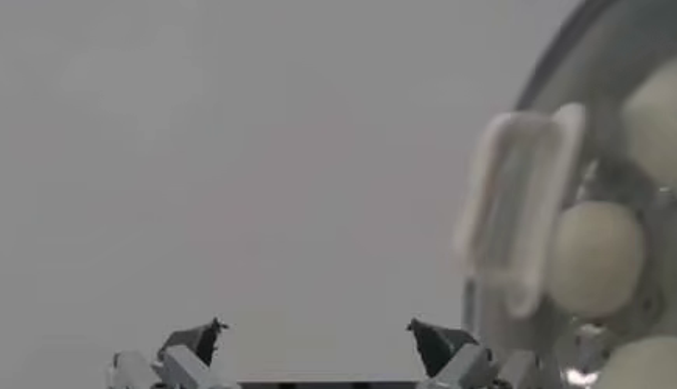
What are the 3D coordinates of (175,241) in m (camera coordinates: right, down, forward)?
(-0.174, 0.050, 0.527)

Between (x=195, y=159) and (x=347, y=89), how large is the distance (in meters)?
0.185

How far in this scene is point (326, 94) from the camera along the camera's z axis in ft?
1.881

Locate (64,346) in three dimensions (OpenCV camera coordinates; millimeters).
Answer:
(-285, 158, 500)

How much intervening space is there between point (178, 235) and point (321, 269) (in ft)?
0.518

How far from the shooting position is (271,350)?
536 millimetres

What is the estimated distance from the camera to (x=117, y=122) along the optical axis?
526 mm

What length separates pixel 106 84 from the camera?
20.75 inches

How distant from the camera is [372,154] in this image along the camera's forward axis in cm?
57.7

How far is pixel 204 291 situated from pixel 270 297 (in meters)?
0.070

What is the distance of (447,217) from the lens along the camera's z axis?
58.7cm

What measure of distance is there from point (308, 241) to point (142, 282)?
7.16 inches

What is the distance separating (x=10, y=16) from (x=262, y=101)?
28.3 cm

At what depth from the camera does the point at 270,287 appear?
0.542 m

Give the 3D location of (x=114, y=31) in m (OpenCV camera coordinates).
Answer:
(-0.241, -0.175, 0.533)

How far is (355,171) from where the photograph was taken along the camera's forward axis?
572mm

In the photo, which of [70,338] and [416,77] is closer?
[70,338]

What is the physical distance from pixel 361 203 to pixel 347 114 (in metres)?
0.100

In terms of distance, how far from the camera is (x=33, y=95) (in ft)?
1.692
